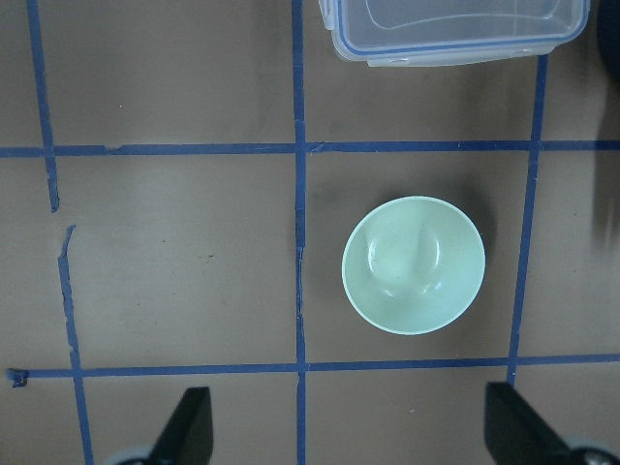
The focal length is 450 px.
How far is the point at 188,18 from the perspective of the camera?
16.52 inches

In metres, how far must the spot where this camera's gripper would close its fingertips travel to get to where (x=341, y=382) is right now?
0.367

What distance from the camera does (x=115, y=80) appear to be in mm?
430

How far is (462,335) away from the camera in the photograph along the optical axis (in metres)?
0.502

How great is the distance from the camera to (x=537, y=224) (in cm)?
47.5

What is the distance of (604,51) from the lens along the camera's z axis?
1.426 feet

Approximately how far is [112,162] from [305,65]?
0.212 m

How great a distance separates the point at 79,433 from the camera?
1.682 feet

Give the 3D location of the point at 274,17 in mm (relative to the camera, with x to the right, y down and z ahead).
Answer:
(-35, -201, 422)

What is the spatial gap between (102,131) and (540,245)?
1.522 ft

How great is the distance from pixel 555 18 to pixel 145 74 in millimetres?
360

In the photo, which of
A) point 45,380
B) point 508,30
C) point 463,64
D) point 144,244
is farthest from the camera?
point 45,380

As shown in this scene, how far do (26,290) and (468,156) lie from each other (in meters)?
0.479

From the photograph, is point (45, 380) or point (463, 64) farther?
point (45, 380)

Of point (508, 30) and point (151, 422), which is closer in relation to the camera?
point (508, 30)

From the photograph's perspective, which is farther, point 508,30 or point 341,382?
point 341,382

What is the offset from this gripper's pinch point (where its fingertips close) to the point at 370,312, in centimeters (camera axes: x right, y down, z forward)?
(4.6, 2.1, 28.2)

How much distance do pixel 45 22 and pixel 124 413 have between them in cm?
41.2

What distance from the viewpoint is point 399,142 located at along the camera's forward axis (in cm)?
45.1

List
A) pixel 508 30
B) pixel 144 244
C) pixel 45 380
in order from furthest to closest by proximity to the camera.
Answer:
pixel 45 380 → pixel 144 244 → pixel 508 30

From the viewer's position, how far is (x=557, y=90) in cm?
44.4

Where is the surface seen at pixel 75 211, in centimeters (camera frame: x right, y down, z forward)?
(-24.0, -2.1, 45.6)

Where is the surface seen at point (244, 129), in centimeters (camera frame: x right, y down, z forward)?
(-6.6, -10.2, 44.3)

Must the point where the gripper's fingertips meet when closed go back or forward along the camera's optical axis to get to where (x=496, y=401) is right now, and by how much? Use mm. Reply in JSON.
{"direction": "back", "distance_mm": 25}

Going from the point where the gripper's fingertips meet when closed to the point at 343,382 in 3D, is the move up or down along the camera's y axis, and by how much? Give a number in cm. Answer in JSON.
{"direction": "down", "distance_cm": 11.1}

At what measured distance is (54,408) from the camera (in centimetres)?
50.5

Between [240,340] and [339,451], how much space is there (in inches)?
7.14
